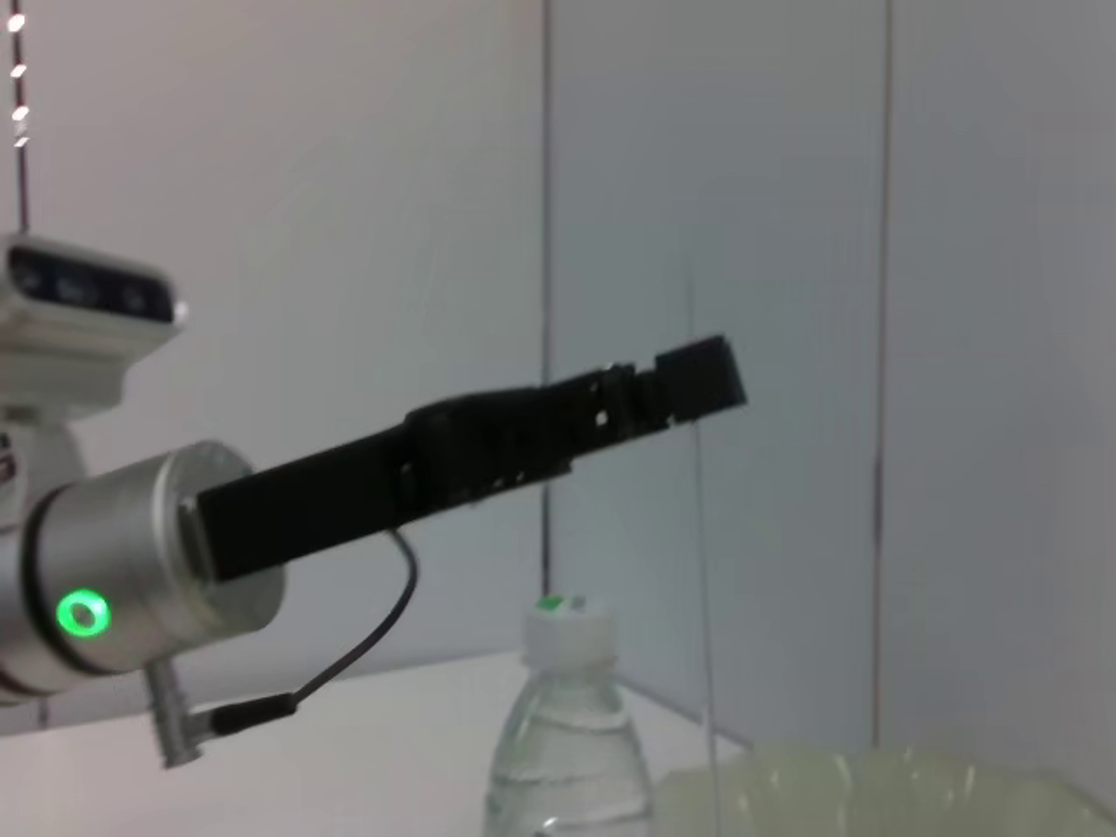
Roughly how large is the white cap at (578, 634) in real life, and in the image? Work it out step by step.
True size ≈ 3.1 cm
Opposite edges: (525, 634), (616, 634)
Size in the image = 616 - 525 = 91 px
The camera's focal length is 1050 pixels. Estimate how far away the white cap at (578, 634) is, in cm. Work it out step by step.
Depth = focal length × true size / size in the image = 1050 × 3.1 / 91 = 35.8 cm
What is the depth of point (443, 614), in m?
0.929
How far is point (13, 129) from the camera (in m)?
0.742
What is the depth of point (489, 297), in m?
0.921
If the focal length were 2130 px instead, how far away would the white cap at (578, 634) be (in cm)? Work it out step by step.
Depth = focal length × true size / size in the image = 2130 × 3.1 / 91 = 72.6 cm
